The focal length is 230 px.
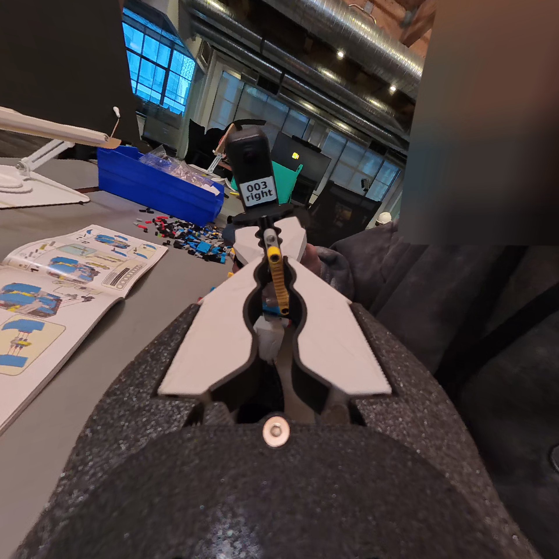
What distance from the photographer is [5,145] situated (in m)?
2.204

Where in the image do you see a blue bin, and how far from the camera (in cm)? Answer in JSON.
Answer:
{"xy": [157, 184], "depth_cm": 58.4}

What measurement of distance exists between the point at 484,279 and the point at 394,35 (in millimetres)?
4825

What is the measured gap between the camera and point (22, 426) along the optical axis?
0.522 feet

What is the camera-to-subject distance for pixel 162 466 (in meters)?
0.046

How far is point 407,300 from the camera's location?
316 mm

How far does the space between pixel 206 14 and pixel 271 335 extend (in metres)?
6.670

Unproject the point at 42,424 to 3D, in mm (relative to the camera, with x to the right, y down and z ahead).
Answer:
(-165, 101, 164)

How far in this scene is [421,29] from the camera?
2847 millimetres

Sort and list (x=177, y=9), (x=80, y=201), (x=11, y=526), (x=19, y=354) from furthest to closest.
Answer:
(x=177, y=9) → (x=80, y=201) → (x=19, y=354) → (x=11, y=526)

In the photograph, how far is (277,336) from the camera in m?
0.182

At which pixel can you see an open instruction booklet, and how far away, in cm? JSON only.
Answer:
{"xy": [69, 290], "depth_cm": 25.1}

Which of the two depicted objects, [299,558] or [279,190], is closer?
[299,558]

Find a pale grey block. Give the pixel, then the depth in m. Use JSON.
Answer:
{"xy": [267, 339], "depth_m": 0.182}

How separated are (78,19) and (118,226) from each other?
0.341 m

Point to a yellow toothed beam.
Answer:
[279, 284]

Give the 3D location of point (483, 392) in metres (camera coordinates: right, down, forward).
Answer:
(0.183, 0.102, 0.211)

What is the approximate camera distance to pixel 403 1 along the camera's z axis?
305.0cm

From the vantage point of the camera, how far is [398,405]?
60 mm

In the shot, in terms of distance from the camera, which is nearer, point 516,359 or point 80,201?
point 516,359

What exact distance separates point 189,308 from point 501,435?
0.260 m
